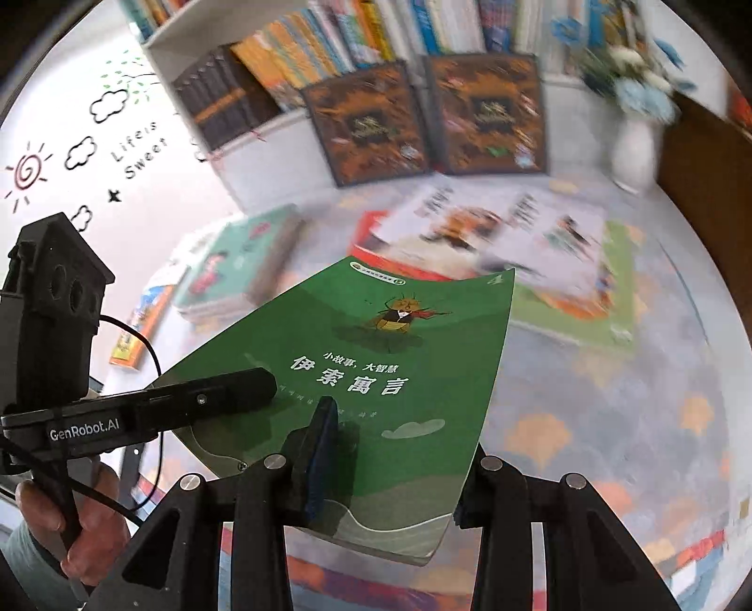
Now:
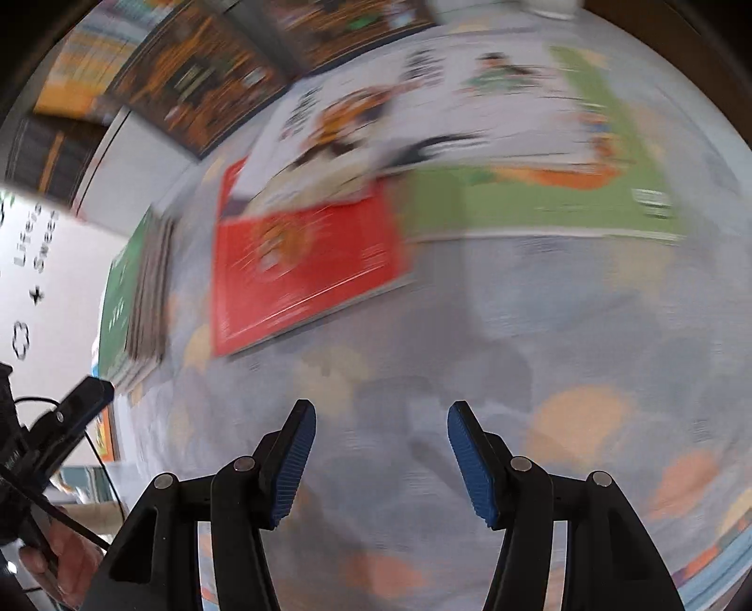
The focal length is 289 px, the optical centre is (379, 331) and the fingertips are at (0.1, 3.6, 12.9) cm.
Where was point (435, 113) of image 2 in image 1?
[521, 248]
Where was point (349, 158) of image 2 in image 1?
[463, 253]
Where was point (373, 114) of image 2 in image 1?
[486, 232]
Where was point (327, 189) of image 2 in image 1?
[444, 266]
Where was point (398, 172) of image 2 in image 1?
[488, 275]
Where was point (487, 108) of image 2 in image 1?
[548, 257]
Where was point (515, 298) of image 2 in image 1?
[523, 359]
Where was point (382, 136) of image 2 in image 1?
[487, 249]
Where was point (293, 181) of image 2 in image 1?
[422, 250]
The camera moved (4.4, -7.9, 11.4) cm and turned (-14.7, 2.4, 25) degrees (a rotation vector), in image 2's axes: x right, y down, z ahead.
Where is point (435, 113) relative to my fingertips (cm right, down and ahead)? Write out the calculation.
Match in image 1: (521, 248)
Lens distortion: too large to triangulate
Estimated depth ≈ 16.5 cm
Right of the camera ≈ 4.1 cm
Down from the camera ≈ -16.0 cm
Offset = (right, down, depth) − fingertips = (4.1, -16.0, 16.5) − (0.1, 3.6, 12.9) = (4.0, -19.6, 3.6) cm
If I closed now, would that point be between the fingertips? no
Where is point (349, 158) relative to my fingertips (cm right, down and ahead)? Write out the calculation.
Match in image 1: (463, 253)
Lens distortion: too large to triangulate
Estimated depth ≈ 18.7 cm
Right of the camera ≈ -2.2 cm
Down from the camera ≈ -12.8 cm
Offset = (right, down, depth) − fingertips = (-2.2, -12.8, 18.7) − (0.1, 3.6, 12.9) = (-2.3, -16.4, 5.8) cm
If I closed now, would that point be between the fingertips? no
